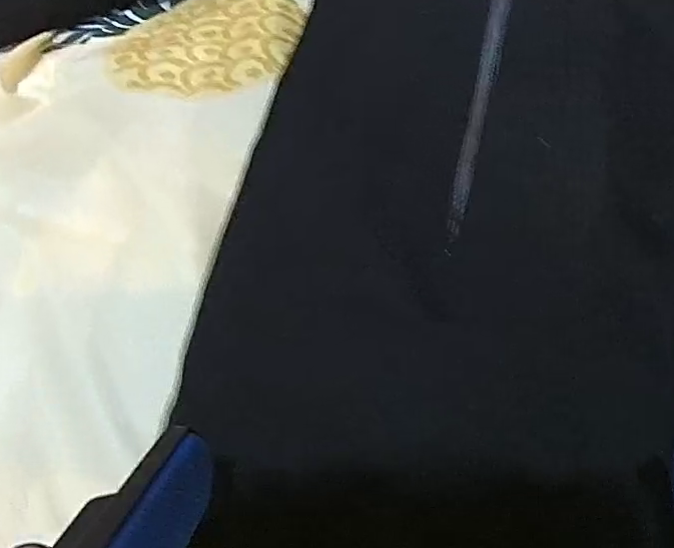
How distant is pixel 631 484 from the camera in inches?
4.72

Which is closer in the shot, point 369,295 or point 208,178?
point 369,295

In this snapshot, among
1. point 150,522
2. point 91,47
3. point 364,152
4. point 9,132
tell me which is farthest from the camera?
point 91,47

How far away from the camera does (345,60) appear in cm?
22.1

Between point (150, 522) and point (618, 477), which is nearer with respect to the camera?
point (150, 522)

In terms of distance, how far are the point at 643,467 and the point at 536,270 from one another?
60 mm

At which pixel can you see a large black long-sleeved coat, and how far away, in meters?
(598, 170), 0.175 meters

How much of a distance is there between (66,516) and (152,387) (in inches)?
1.83

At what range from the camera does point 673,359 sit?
0.441 feet

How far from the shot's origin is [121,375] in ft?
0.578

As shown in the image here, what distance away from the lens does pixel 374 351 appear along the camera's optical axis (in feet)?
0.492

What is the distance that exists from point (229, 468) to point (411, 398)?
4.5cm

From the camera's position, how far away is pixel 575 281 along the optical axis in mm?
153

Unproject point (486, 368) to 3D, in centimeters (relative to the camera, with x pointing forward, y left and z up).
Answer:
(14.3, -3.5, -2.3)

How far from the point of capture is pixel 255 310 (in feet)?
0.528

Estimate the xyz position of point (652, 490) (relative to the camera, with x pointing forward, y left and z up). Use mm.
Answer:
(118, -69, -49)

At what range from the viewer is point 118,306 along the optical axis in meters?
0.190

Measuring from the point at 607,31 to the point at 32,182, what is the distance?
0.242 metres
